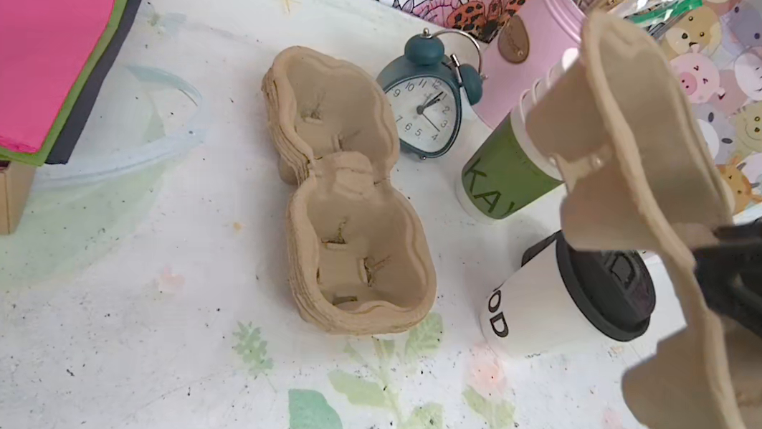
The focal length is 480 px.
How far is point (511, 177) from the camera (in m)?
0.440
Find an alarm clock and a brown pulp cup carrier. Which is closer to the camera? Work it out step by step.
Alarm clock: at (424, 78), depth ≈ 43.1 cm
Brown pulp cup carrier: at (362, 275), depth ≈ 35.4 cm
Depths: 35.4 < 43.1
Answer: brown pulp cup carrier
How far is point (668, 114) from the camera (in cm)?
22.7
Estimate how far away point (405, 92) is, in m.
0.440
